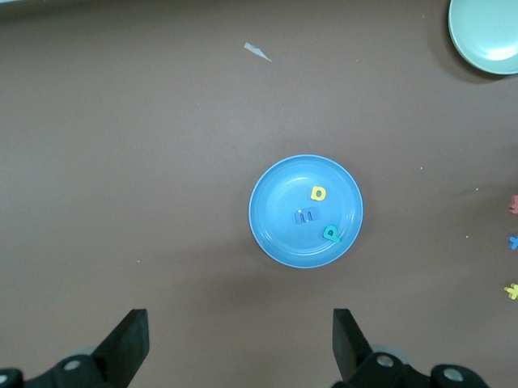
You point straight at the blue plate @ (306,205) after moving 3.5 in right and 0.5 in up.
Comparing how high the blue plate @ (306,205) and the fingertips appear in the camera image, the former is higher.
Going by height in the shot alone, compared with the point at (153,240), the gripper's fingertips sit lower.
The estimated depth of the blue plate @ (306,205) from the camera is 21.9 in.
